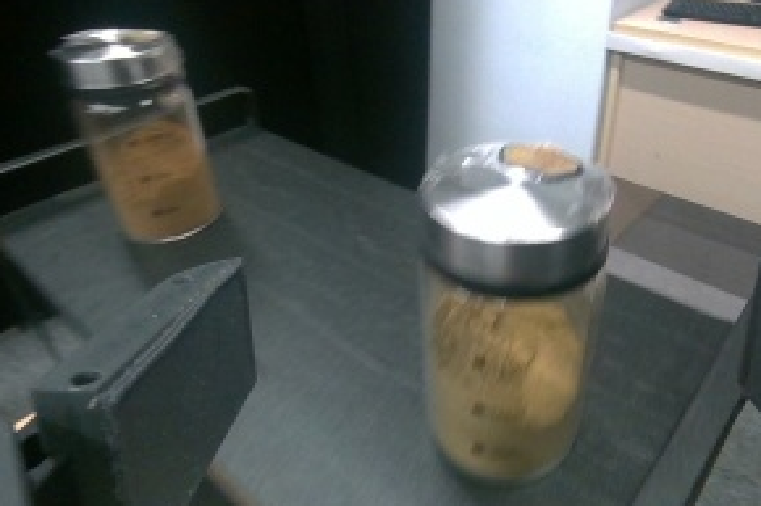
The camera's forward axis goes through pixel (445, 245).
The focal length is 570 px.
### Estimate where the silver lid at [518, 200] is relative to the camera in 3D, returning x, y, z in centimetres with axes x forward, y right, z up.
16.0, 2.0, 1.3

